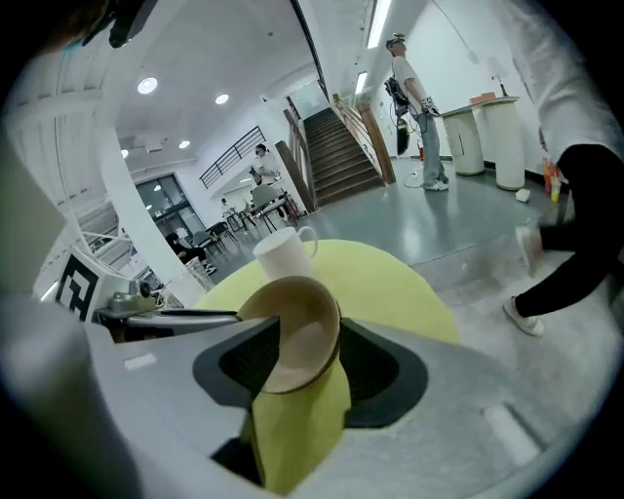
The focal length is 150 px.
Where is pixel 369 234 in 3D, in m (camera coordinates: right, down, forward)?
(0.511, -0.095, 1.203)

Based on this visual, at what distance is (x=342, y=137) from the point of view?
3004 mm

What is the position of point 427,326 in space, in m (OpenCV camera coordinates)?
(0.115, 0.078, 0.110)

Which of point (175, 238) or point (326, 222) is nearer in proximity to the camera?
point (326, 222)

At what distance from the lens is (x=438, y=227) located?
832 mm

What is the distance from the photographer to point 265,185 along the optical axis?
6.188 ft

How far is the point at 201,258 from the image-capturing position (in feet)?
7.493

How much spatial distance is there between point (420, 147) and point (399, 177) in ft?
4.064

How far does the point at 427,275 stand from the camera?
0.643 metres

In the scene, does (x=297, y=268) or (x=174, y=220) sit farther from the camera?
(x=174, y=220)

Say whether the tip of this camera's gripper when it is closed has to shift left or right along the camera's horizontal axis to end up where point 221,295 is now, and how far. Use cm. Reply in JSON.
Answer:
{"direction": "left", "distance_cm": 22.8}

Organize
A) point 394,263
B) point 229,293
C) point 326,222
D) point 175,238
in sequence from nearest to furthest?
point 394,263
point 229,293
point 326,222
point 175,238

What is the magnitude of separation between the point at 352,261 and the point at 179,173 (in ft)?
28.610

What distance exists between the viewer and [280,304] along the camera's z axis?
0.451ft

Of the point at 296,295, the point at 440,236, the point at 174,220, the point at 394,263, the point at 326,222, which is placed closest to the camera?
the point at 296,295

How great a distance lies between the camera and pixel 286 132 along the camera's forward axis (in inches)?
105.27

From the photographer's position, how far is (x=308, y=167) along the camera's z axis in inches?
118.58

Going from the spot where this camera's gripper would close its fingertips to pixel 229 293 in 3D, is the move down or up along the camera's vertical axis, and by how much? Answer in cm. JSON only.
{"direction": "down", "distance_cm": 7.1}

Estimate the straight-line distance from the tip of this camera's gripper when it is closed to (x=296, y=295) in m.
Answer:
0.029

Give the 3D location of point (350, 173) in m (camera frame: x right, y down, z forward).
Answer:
(0.737, -1.279, 2.425)

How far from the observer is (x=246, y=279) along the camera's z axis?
1.206ft

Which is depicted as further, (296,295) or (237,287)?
(237,287)

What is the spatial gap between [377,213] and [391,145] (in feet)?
13.262

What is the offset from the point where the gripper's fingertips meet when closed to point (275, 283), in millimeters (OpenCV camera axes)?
(-26, -16, 32)

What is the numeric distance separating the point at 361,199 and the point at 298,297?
6.886 ft

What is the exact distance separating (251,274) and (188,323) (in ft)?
0.942

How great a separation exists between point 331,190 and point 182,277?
97.30 inches
